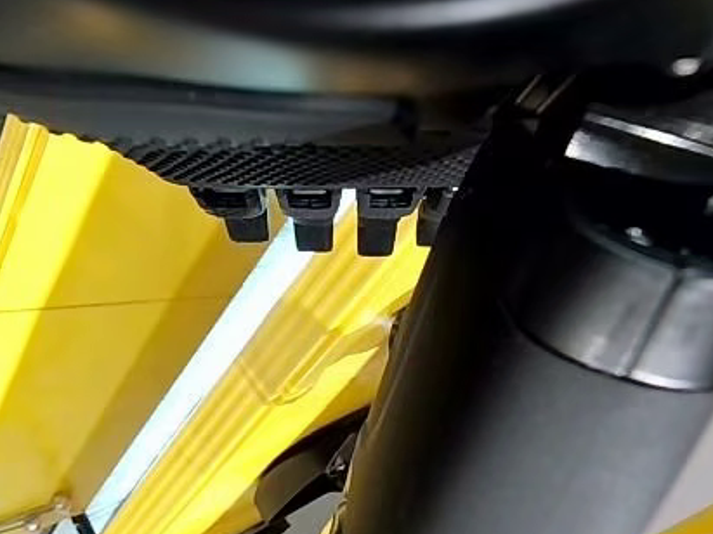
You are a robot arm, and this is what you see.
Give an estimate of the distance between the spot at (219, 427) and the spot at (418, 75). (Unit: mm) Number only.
412
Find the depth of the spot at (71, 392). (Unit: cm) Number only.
90
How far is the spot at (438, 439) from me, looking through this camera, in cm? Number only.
6
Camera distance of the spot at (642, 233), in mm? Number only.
49
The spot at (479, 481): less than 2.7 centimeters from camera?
nope
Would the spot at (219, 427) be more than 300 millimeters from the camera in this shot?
yep
